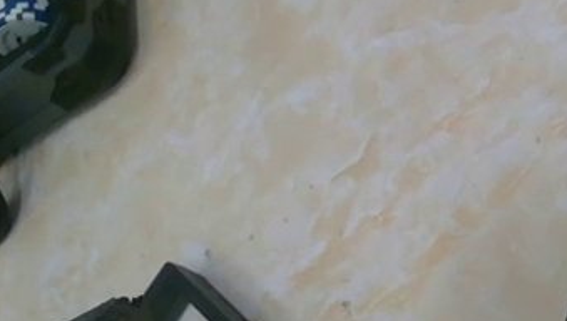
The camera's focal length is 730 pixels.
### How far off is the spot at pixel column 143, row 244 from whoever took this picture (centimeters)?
36.8 centimeters

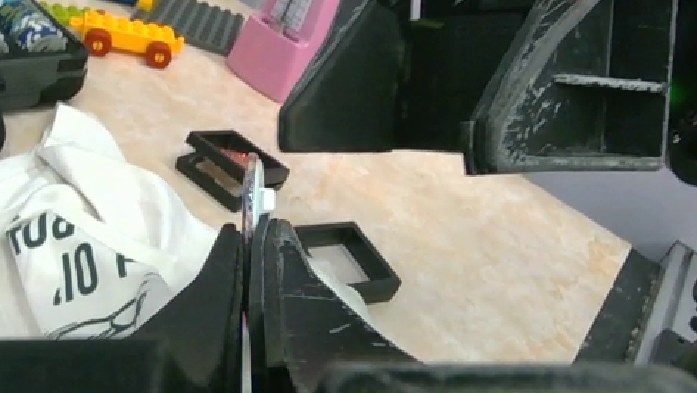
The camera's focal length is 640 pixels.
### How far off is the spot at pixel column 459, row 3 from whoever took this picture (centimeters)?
24.1 centimeters

